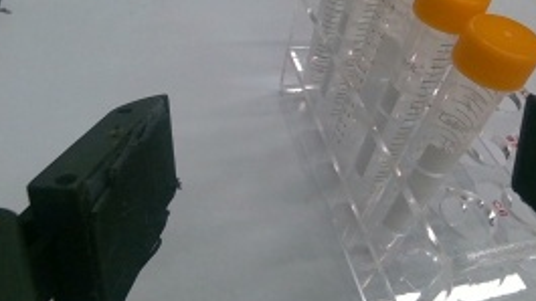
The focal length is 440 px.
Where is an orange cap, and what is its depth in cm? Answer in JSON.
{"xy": [496, 53], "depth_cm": 10.9}
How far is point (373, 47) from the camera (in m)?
0.166
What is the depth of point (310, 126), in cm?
24.9
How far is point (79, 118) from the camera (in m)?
0.227
